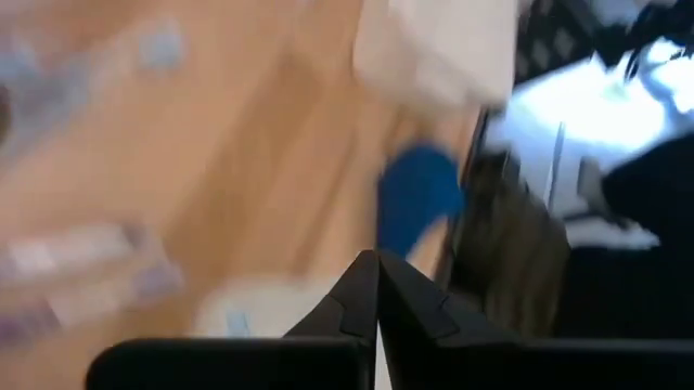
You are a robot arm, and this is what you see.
The range from the camera to the spot at [583, 329] is 59 cm.
The image puts the spot at [105, 282] at a depth of 21 cm.
Between the spot at [116, 56] and the spot at [345, 107], the one that comes first in depth is the spot at [116, 56].
From the camera's viewpoint, the farther of the spot at [335, 29] and the spot at [238, 57] is the spot at [335, 29].
The depth of the spot at [303, 73] is 30 cm.
